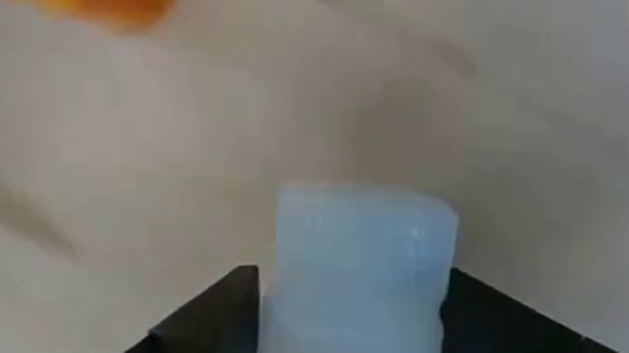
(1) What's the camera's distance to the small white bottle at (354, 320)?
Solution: ~91 mm
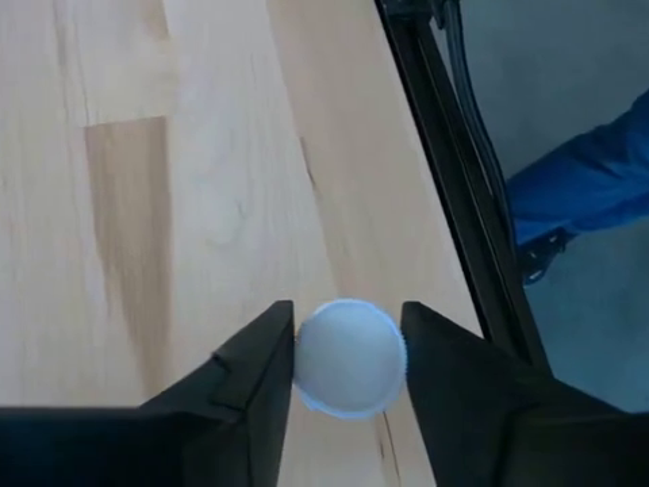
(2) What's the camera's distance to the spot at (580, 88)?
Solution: ~1226 mm
